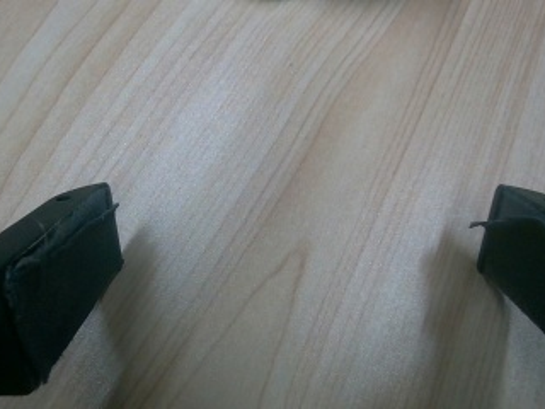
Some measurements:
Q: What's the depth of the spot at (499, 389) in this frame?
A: 85mm
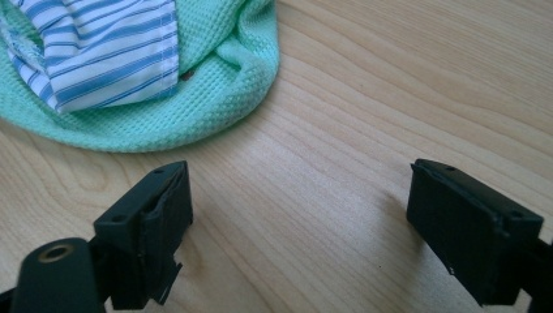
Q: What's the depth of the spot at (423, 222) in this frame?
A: 81mm
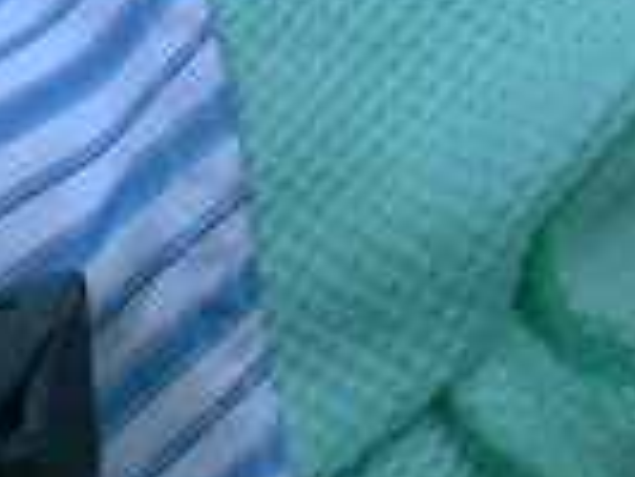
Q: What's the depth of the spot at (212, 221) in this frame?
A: 104mm
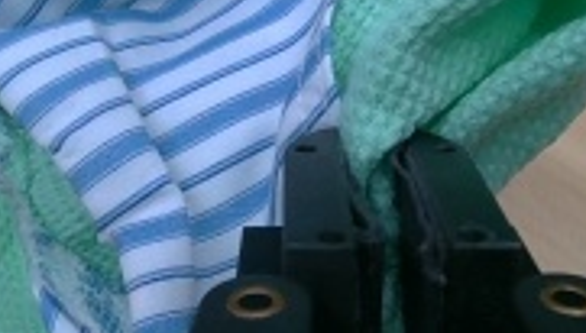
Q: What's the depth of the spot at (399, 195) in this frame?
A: 91mm
